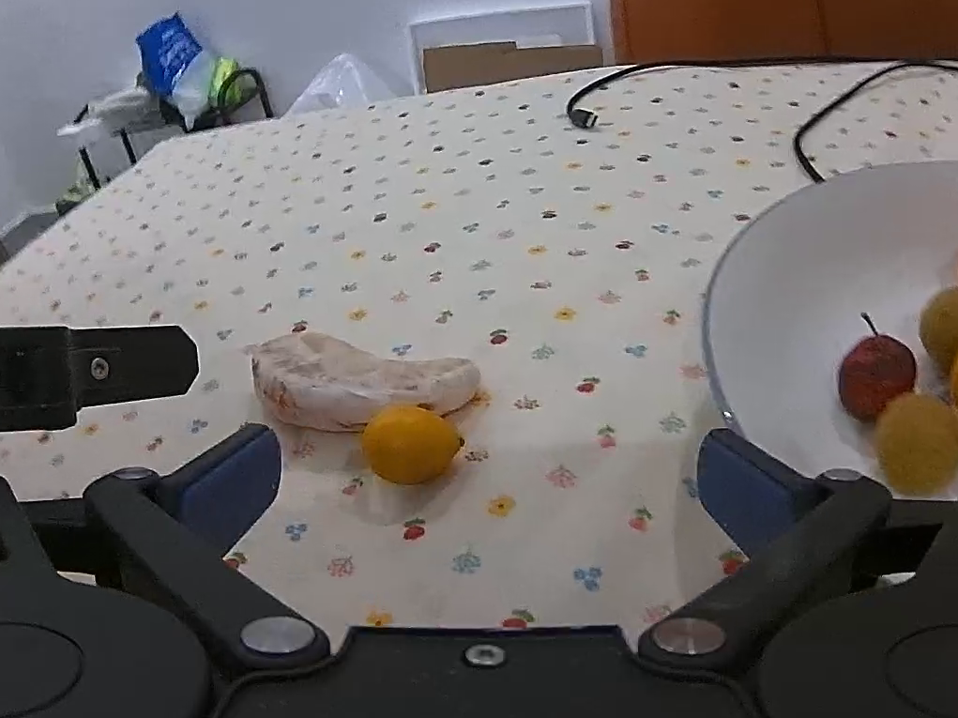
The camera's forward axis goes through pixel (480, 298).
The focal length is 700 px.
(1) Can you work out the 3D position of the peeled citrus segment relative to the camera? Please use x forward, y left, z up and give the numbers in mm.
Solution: [221, 39, -38]
